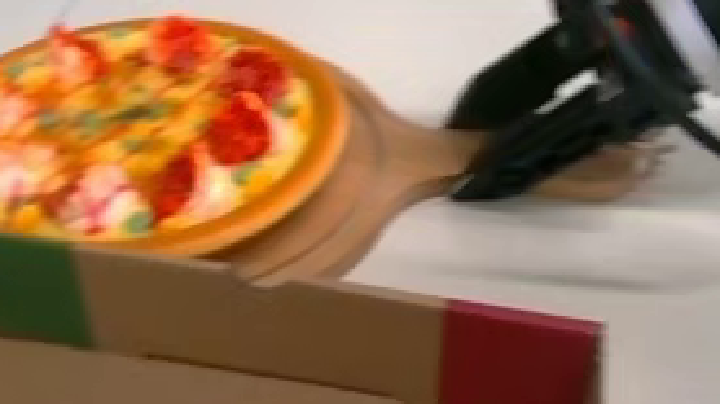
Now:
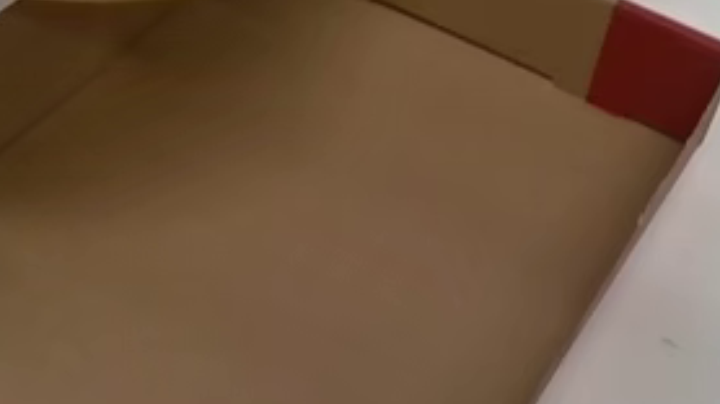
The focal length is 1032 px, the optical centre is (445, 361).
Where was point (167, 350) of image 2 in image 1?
out of view
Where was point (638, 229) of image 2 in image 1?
out of view
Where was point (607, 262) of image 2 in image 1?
out of view
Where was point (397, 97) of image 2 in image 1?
out of view
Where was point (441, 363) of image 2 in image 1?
out of view
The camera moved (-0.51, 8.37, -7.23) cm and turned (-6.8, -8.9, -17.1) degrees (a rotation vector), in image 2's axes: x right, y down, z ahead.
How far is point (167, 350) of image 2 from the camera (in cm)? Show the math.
Same point in image 1: out of view, so can't triangulate
Depth by eye ~ 30.5 cm
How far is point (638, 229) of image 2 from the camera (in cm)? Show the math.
Same point in image 1: out of view, so can't triangulate
Depth by eye ~ 35.7 cm
